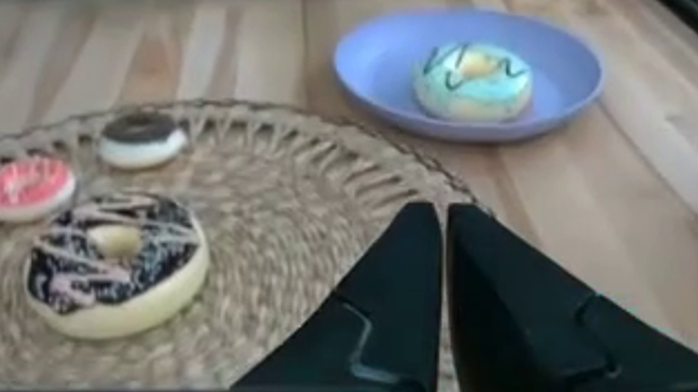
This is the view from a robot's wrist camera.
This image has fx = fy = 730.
If the arm must approach the pale blue-green iced donut @ x=471, y=76 from the side without crossing over the red donut @ x=30, y=185 in the image, should it come from the left or right?
=> right
To drop the red donut @ x=30, y=185 out of the shot soonest, which way should the camera pan, right or left?
=> right
